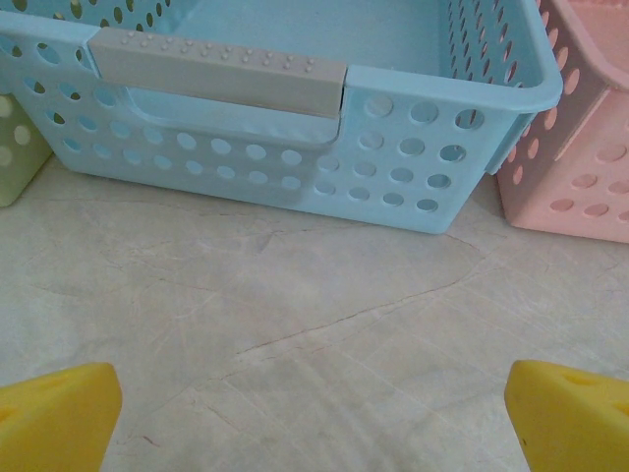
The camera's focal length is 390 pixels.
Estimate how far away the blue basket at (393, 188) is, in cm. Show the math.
Actual span ≈ 19.3 cm
Edge pixels: (28, 117), (535, 117)
Apparent span = 535 - 28 = 507 px
Depth = focal length * actual span / apparent span = 390 * 19.3 / 507 = 14.8 cm
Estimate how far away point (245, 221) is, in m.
0.186
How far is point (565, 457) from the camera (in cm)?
7.4
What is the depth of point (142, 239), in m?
0.178
